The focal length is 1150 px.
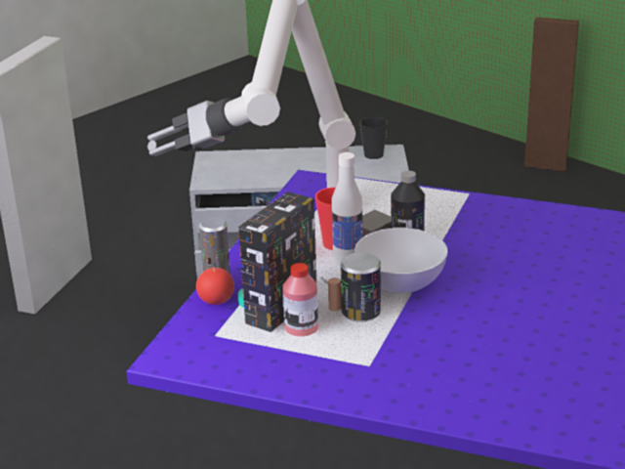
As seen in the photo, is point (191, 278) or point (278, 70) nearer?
point (278, 70)

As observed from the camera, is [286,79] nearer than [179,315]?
No

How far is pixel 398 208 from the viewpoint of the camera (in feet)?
7.607

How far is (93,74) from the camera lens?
528.5 cm

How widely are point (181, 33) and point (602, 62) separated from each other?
210.2cm

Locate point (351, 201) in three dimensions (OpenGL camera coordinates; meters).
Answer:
(0.075, 0.063, -2.231)

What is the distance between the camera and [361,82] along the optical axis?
215.04 inches

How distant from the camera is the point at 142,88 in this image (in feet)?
18.115

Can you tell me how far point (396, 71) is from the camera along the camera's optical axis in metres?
5.277

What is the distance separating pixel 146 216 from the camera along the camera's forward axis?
4413 millimetres

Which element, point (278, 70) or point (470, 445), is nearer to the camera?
point (470, 445)

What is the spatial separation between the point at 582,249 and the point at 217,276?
0.748 m

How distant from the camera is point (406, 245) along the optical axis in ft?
7.510

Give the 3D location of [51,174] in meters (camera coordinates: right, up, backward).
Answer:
(-0.859, 0.198, -3.790)

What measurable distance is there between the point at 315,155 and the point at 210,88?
78.36 inches

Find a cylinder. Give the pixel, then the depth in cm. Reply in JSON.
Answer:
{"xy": [334, 294], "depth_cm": 213.9}

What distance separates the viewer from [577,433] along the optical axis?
1.824 metres

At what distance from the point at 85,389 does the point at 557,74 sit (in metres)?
2.206

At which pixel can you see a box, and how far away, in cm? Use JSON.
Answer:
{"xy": [275, 256], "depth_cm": 204.8}
